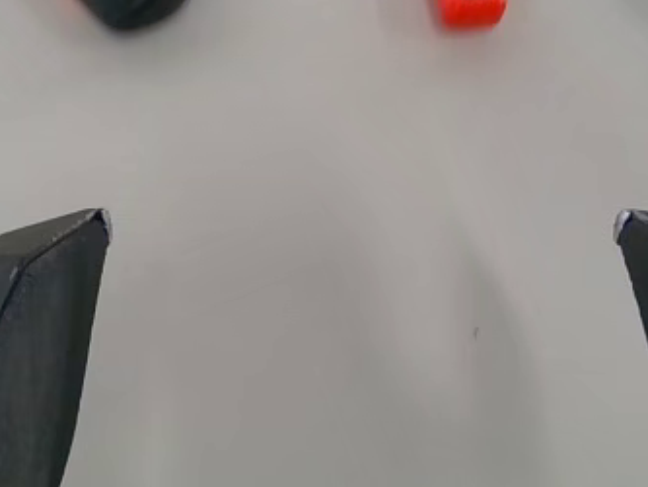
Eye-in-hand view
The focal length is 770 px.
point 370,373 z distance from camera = 0.172 meters
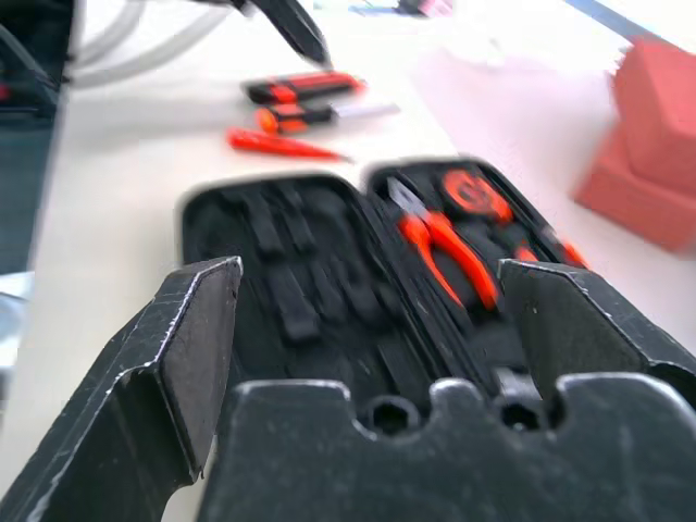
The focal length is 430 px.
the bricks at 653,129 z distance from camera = 0.391 meters
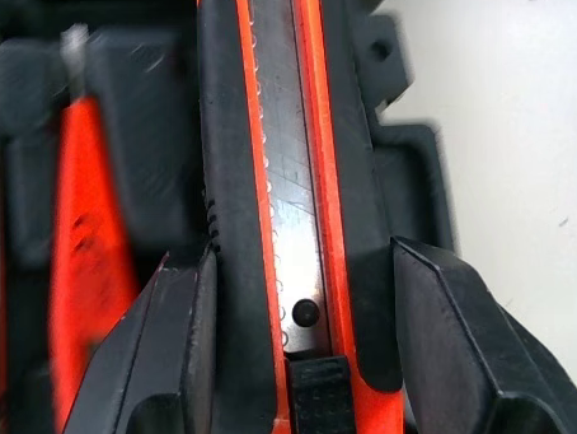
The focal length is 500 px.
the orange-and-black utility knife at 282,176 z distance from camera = 0.108 meters
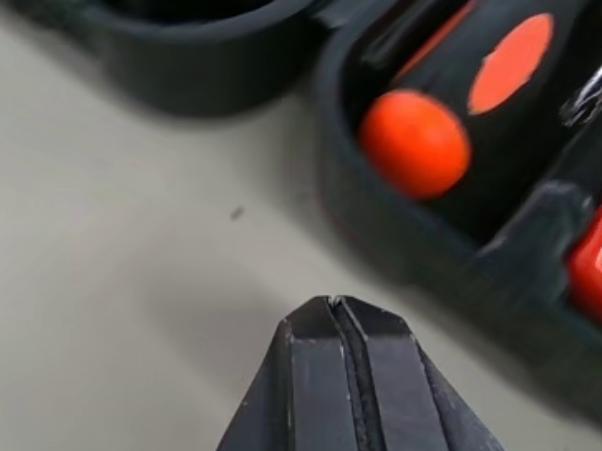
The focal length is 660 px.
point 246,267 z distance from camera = 0.130 meters
